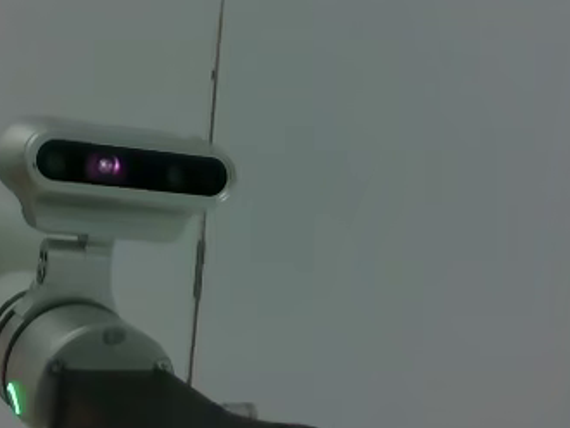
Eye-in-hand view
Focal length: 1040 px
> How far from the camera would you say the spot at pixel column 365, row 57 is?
0.741 metres
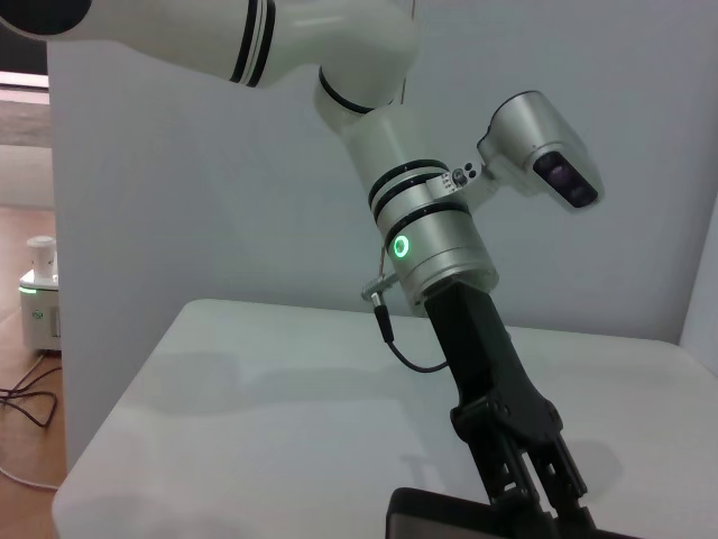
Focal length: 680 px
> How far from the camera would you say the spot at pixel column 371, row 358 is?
0.676 metres
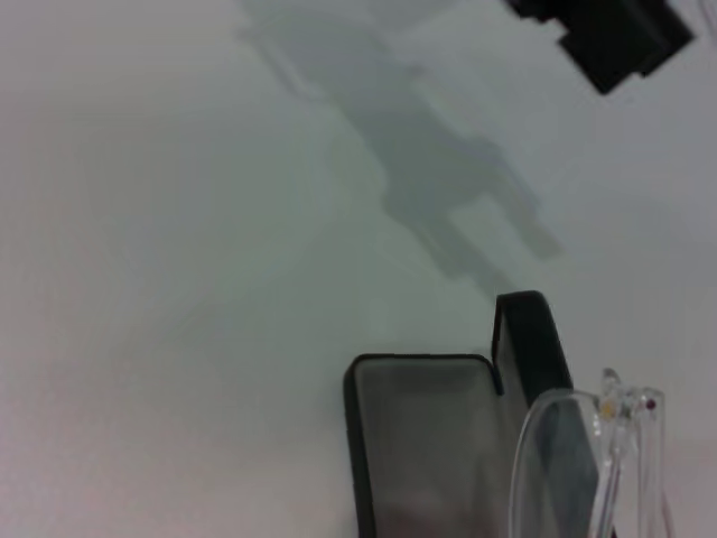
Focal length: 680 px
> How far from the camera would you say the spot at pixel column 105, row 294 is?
0.266 metres
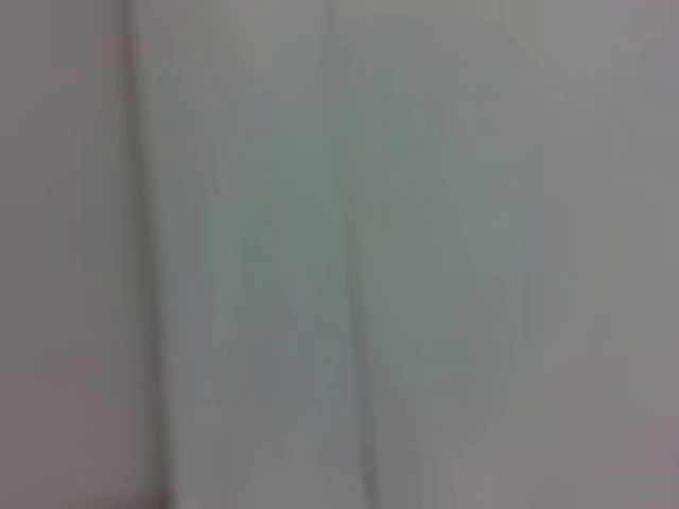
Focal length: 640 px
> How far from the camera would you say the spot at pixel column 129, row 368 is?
0.821 metres
